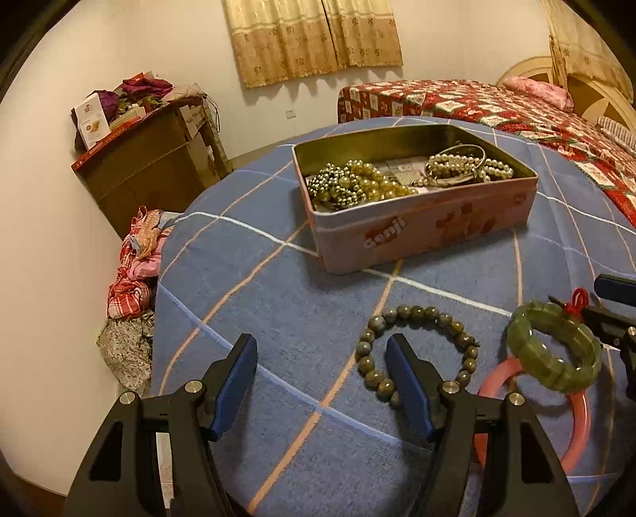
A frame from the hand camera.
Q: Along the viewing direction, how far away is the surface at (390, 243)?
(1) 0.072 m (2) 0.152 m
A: 2
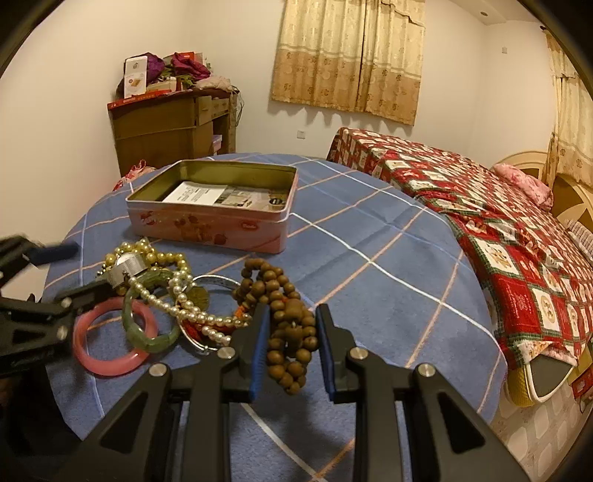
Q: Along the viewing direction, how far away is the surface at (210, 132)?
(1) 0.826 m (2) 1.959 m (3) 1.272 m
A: 3
